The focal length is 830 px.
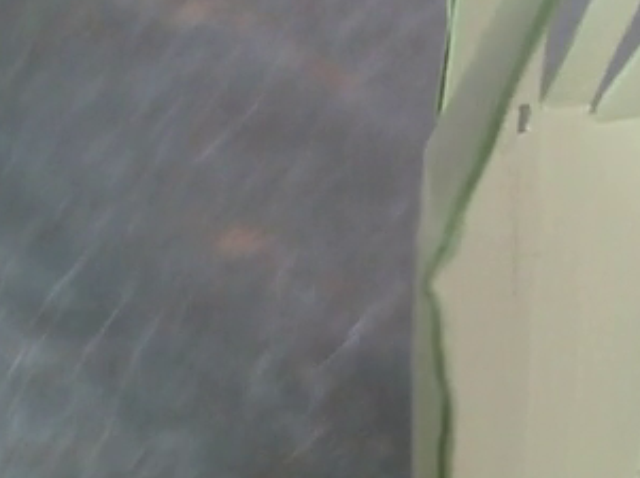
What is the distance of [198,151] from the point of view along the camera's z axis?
361 mm

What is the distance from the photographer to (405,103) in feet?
1.356

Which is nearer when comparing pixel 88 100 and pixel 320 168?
pixel 88 100

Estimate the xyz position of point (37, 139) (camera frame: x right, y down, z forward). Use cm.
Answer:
(-10.6, -3.7, 33.9)

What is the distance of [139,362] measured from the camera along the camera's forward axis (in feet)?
1.032

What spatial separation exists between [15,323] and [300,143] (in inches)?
5.63

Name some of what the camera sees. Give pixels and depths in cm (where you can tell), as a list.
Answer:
- table [66, 249]: 32.4 cm
- paper box [564, 379]

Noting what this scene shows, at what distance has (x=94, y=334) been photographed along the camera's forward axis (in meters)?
0.314

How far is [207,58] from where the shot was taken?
38.3cm

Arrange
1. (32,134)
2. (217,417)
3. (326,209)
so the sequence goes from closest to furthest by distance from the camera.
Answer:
(217,417), (32,134), (326,209)

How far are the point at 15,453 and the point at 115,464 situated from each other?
3.2cm

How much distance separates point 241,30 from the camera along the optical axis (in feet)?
1.298

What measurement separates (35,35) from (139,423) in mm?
163

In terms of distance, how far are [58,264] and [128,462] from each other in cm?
7.8

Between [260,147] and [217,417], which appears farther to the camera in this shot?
[260,147]

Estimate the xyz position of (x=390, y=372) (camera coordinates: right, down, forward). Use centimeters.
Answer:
(3.0, 5.7, 34.8)

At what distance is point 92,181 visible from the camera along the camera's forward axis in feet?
1.113

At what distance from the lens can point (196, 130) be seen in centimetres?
36.5
